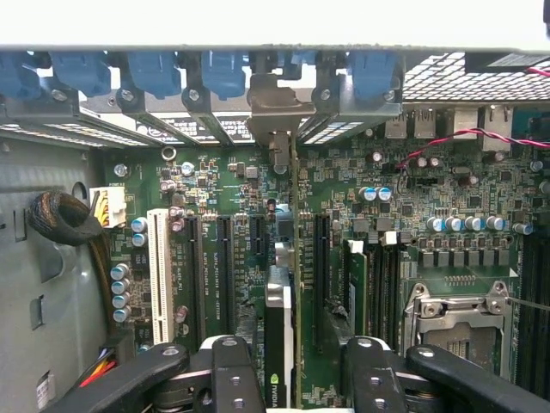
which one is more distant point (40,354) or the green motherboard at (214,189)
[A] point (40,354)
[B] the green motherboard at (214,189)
B

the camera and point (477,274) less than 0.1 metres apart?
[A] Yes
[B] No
B

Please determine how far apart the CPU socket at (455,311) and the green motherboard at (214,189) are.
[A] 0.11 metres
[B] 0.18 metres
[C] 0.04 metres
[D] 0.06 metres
B

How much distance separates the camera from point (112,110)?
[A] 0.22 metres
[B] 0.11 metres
B

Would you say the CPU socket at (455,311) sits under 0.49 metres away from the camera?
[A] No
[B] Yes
B

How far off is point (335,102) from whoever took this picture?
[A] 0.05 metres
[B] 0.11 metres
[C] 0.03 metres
B

